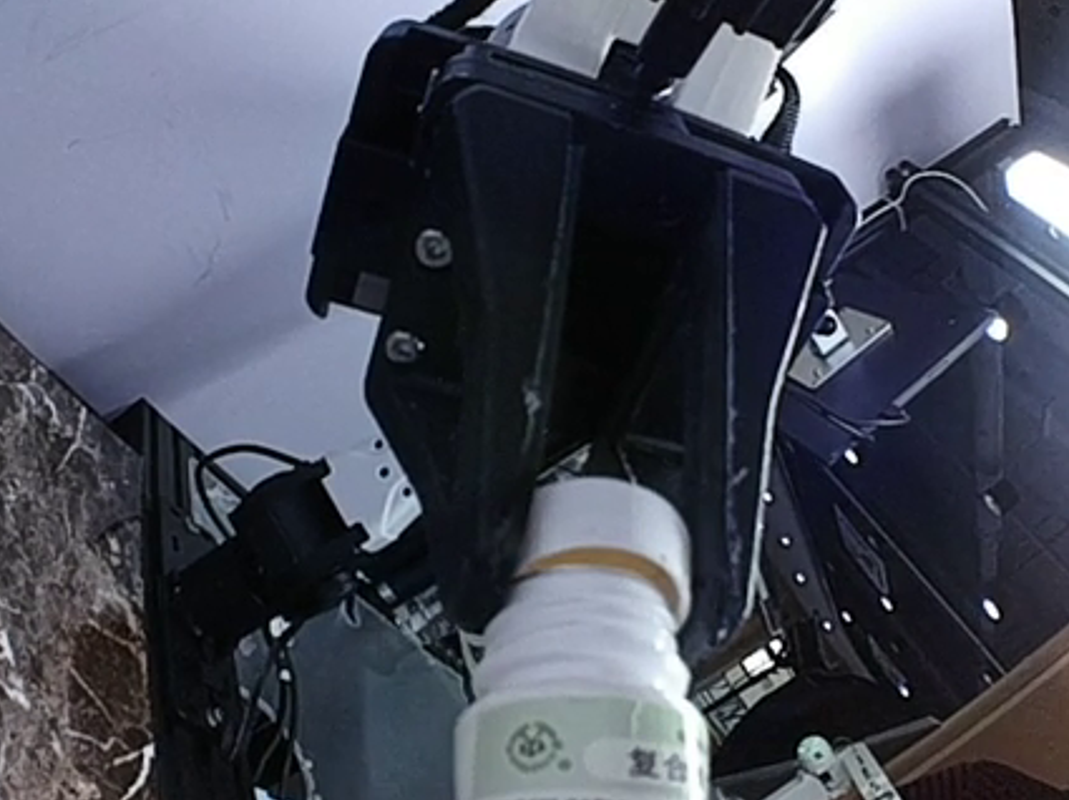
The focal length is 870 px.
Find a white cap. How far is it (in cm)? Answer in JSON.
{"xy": [589, 522], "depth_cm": 10.1}
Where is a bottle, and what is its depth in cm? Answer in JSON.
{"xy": [582, 743], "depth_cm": 8.0}
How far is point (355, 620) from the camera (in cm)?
83.5
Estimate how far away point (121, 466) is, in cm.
58.3
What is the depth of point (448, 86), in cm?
13.6
